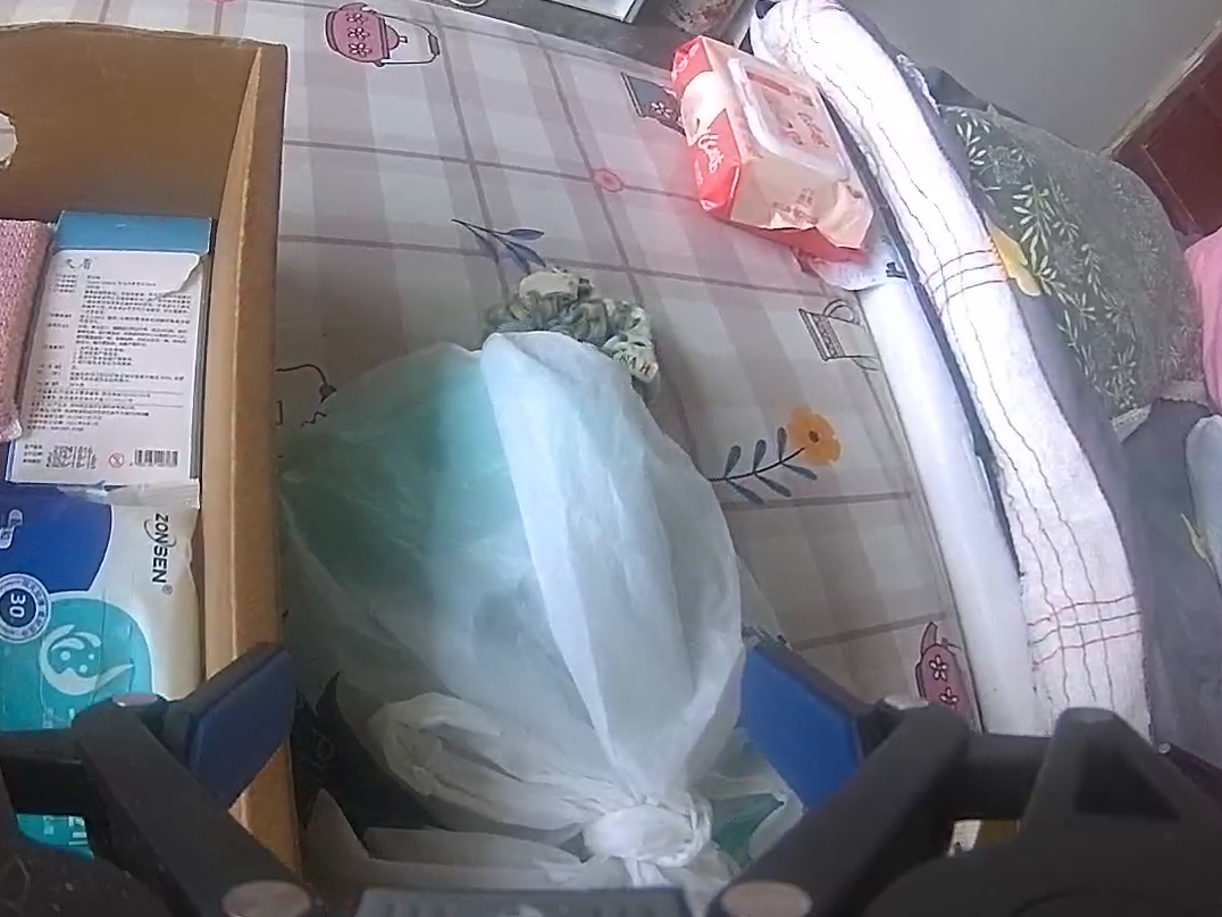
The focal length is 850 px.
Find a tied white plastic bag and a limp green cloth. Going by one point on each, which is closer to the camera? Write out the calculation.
Tied white plastic bag: at (512, 573), depth ≈ 22.3 cm
Limp green cloth: at (557, 300), depth ≈ 37.4 cm
Depths: 22.3 < 37.4
Answer: tied white plastic bag
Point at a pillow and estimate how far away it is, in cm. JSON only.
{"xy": [1099, 244], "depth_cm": 54.5}
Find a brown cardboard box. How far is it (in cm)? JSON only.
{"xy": [127, 121], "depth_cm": 27.7}
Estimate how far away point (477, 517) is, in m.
0.231
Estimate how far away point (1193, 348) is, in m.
0.659
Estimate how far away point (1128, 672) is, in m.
0.360
